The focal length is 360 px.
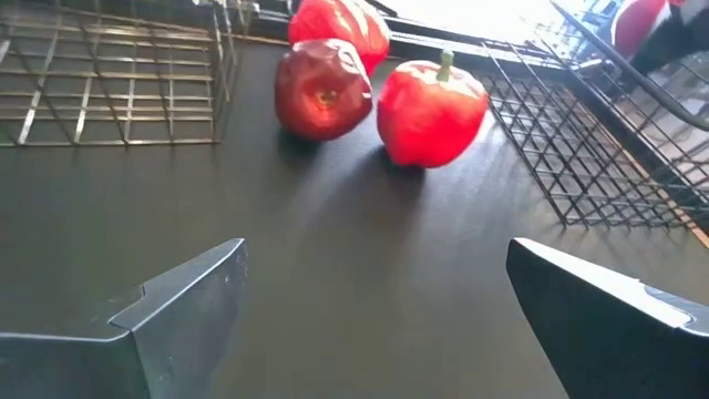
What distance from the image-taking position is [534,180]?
337 millimetres

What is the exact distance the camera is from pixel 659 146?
415 millimetres

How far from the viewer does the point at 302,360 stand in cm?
18.5

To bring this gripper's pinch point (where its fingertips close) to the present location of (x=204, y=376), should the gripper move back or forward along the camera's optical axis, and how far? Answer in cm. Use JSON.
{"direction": "back", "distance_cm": 2.8}

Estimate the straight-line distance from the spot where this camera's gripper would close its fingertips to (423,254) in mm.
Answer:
145

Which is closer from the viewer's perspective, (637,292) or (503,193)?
(637,292)

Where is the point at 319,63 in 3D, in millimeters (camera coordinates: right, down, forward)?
(-24, -93, 246)

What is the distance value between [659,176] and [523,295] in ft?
1.365

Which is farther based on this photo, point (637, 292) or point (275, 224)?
point (275, 224)

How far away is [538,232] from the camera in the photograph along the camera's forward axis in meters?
0.292

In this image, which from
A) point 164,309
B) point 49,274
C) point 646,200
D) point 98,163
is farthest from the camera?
point 646,200

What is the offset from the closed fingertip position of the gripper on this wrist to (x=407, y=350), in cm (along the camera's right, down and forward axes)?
(1.9, 6.6, 9.2)

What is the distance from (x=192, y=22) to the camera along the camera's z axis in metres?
0.363

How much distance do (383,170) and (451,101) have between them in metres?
0.076

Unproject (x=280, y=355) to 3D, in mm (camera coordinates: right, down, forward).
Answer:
(-38, 80, 184)

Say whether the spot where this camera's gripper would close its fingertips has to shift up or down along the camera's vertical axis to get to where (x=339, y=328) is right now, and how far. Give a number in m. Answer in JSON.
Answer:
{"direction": "down", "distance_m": 0.053}

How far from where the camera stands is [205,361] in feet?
0.268

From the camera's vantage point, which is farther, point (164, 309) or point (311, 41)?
point (311, 41)

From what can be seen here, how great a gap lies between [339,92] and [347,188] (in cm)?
7.0

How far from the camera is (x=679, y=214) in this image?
360 mm

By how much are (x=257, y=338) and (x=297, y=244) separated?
63 mm

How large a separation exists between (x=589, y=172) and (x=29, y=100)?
0.489 meters

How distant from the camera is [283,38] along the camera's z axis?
38.6 centimetres

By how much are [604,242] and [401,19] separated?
0.324 m

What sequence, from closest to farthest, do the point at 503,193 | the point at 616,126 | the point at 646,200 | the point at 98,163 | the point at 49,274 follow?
1. the point at 49,274
2. the point at 98,163
3. the point at 503,193
4. the point at 646,200
5. the point at 616,126

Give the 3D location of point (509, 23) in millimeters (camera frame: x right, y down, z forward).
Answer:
(232, -264, 536)

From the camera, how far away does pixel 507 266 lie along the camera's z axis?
0.109 metres
